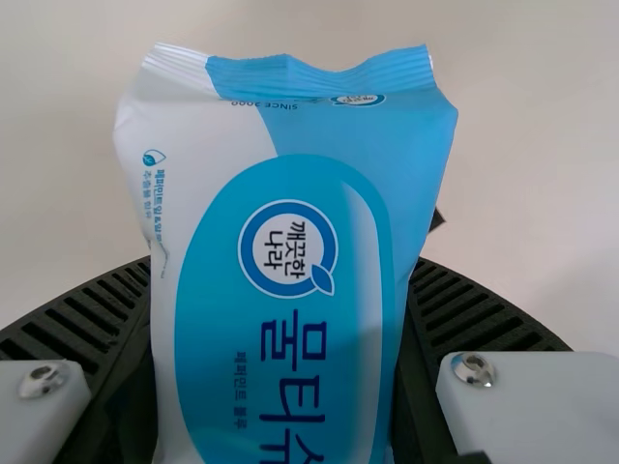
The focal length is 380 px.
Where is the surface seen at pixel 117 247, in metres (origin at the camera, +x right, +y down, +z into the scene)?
(-0.118, 0.013, 0.231)

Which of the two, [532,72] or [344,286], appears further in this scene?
[532,72]

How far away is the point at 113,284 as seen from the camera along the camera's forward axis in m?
0.10

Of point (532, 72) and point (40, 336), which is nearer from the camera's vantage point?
point (40, 336)

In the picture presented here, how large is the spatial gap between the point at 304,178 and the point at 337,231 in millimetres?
13

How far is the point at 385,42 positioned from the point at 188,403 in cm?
23.5

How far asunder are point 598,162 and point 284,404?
269mm

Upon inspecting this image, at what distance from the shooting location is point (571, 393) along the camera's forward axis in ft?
0.19

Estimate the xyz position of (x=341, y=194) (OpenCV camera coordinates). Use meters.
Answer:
(0.007, -0.007, 0.081)

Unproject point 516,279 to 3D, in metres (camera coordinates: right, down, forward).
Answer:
(0.135, 0.035, 0.244)

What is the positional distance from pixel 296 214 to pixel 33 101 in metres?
0.23

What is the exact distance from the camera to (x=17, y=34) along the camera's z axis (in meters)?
0.23

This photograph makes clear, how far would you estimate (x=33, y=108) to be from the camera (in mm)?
229

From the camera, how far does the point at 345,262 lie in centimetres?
8.1

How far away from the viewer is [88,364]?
73mm

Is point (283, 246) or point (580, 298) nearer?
point (283, 246)

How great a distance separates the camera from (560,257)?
245mm

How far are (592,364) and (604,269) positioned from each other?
234 mm

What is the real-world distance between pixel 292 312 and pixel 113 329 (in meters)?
0.04

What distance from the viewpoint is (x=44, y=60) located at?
23.0 cm

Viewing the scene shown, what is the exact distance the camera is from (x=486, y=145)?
243 millimetres
